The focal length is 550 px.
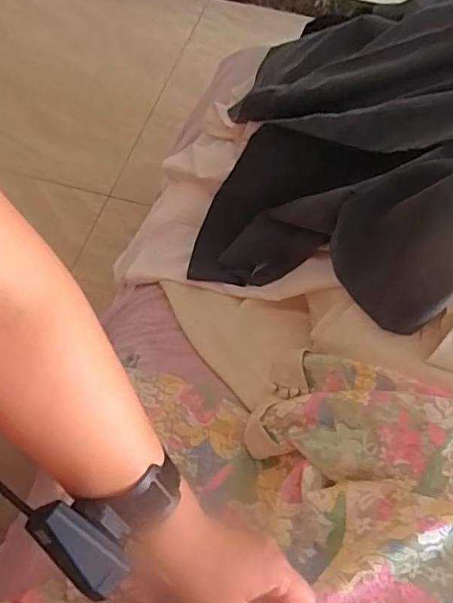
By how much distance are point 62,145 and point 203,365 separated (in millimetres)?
1046

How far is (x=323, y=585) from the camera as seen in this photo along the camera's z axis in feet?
1.48

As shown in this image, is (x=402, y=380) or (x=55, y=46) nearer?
(x=402, y=380)

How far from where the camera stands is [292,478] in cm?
54.6

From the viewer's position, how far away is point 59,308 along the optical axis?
32.3 cm

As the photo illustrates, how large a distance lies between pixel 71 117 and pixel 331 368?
125.7 centimetres

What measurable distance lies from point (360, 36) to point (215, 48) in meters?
1.11

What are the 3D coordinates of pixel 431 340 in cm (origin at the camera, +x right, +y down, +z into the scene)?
(19.9, 3.9, 50.5)

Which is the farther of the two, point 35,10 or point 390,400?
point 35,10

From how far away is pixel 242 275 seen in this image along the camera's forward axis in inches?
28.15

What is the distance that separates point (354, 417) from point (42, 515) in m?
0.30

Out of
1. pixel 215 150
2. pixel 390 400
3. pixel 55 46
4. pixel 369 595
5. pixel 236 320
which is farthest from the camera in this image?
pixel 55 46

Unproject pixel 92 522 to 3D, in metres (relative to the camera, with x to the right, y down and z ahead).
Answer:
(-0.086, 0.146, 0.359)

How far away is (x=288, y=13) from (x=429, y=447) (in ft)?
5.00

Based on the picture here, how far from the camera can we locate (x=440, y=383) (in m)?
0.50

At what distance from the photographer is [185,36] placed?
1710mm

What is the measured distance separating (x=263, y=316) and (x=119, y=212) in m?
0.82

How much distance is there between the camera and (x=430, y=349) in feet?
1.65

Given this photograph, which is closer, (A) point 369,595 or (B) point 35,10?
(A) point 369,595

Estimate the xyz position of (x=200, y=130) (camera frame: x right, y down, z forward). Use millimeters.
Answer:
(-33, -259, 870)

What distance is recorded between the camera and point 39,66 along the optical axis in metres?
1.71

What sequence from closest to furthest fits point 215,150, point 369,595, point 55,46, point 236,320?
1. point 369,595
2. point 236,320
3. point 215,150
4. point 55,46

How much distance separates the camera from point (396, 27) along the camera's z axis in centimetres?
65.9
